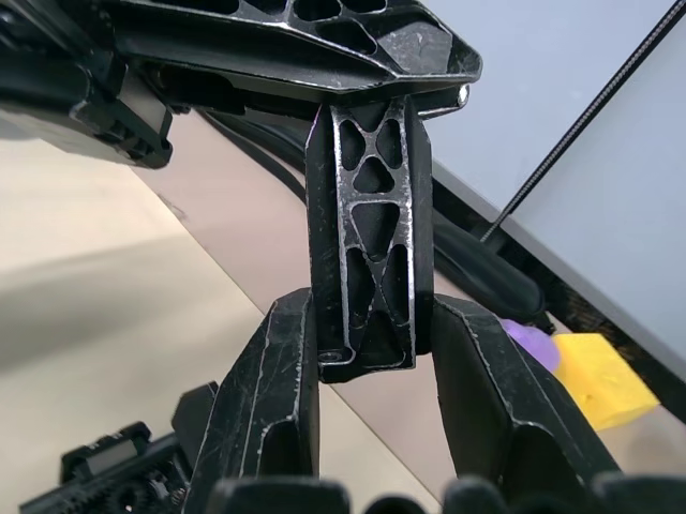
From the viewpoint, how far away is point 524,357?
0.070 metres

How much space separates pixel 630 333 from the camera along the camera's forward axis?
680mm

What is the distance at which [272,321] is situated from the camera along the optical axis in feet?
0.258

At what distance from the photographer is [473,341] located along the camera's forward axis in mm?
73

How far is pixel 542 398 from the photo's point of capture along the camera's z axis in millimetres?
63

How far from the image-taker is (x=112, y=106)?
8.4 cm

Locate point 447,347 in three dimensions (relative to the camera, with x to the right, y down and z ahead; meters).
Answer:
(0.020, 0.019, 0.084)

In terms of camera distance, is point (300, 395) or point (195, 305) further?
point (195, 305)

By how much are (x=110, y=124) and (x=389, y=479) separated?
29.5cm

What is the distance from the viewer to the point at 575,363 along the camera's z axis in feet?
1.481

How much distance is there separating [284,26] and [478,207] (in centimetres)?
72.6

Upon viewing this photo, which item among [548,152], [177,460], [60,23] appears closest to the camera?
[60,23]

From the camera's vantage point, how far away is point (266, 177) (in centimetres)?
53.1

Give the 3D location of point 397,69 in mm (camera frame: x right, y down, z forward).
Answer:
(11, -38, 89)

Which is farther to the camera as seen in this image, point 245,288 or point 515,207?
point 515,207

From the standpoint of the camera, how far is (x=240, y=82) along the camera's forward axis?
89mm

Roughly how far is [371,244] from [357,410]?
267 mm

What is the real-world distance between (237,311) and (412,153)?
0.283 m

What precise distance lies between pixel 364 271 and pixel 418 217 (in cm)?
2.0

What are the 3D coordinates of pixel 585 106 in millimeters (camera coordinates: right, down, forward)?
(367, -222, 642)

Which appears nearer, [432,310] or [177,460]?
[432,310]

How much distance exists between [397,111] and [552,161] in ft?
2.222

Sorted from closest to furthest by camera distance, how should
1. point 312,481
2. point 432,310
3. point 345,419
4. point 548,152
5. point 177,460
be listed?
point 312,481 < point 432,310 < point 177,460 < point 345,419 < point 548,152
